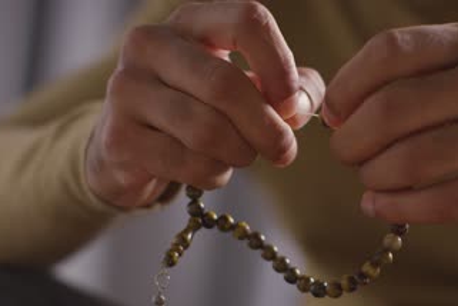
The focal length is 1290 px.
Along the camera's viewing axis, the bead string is 628 mm out.
